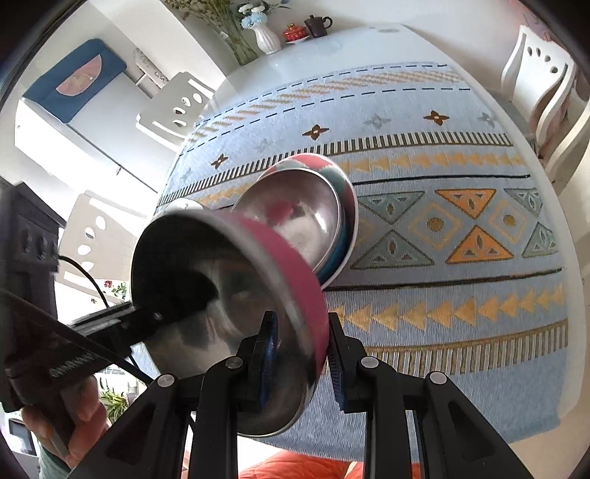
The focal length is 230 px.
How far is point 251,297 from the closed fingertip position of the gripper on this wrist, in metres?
0.035

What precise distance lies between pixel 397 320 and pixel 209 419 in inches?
7.42

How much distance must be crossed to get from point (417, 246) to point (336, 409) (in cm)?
18.2

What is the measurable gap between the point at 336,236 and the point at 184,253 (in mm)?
107

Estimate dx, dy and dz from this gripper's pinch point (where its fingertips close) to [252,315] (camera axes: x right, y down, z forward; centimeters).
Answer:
(-3.0, -0.2, 1.3)

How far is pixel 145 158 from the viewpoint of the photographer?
937 mm

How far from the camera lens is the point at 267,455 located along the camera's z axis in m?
0.184

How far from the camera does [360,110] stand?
12.24 inches

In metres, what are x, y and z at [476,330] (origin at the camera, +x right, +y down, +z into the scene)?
(0.167, 0.064, 0.158)

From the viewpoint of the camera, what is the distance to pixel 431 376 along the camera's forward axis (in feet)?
0.201

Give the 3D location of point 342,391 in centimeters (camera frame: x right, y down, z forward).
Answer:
(1.5, 4.4, 6.7)

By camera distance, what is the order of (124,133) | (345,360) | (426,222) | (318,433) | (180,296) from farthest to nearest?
(124,133), (426,222), (318,433), (180,296), (345,360)

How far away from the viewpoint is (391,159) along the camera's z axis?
0.257m

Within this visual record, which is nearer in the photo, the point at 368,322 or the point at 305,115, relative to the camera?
the point at 368,322

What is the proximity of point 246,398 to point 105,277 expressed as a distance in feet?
2.931

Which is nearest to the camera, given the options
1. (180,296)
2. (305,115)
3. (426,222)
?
(180,296)

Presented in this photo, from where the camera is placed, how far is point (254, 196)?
0.719ft

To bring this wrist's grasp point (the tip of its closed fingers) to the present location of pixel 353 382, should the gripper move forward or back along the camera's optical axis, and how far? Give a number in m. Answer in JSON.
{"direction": "back", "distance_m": 0.061}

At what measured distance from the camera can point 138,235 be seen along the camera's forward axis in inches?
28.65

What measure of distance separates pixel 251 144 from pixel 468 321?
0.433 metres

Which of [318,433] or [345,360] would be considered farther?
[318,433]

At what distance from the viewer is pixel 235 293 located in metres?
0.142

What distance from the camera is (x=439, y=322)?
17.7 centimetres

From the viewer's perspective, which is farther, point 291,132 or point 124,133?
point 124,133

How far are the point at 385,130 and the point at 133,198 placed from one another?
3.826 ft

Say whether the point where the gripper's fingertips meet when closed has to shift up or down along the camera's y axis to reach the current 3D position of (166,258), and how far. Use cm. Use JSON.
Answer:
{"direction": "up", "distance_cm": 3.9}

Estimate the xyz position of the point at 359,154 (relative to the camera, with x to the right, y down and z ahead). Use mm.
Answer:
(84, -148, 278)
